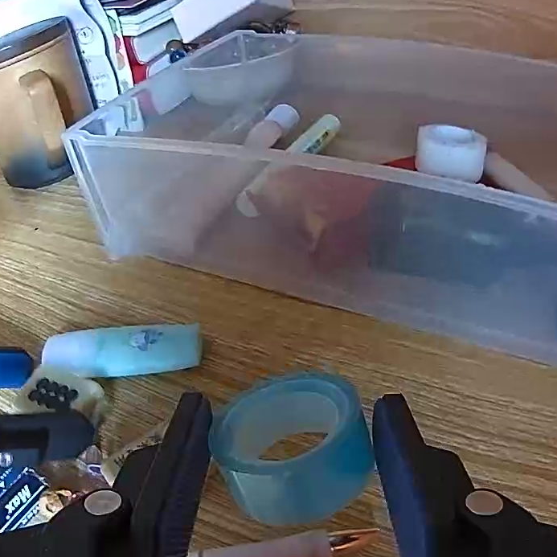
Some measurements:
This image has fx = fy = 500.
The blue tape roll at pixel (295,491) is roughly 0.035 metres across.
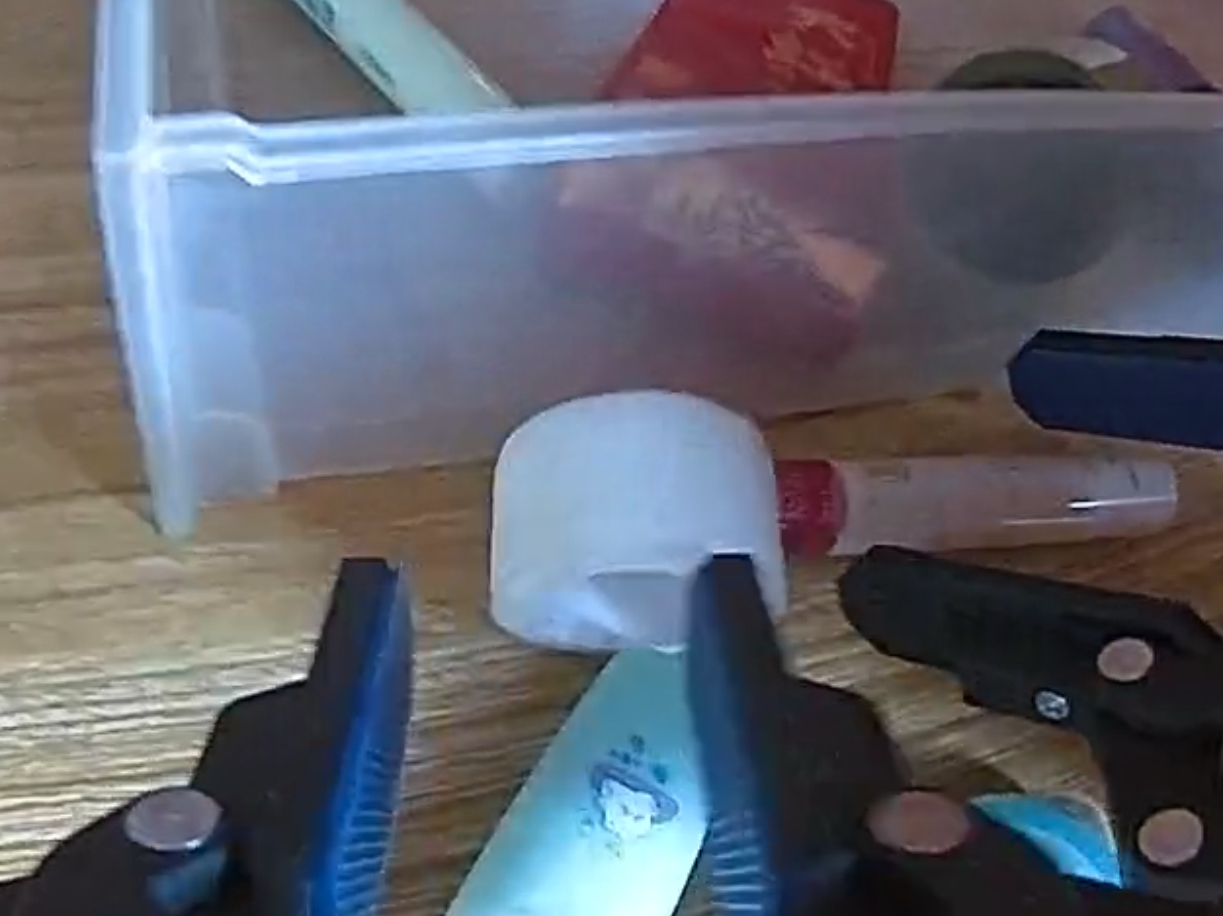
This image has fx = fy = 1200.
The white roll at pixel (616,497) is roughly 0.037 metres across.
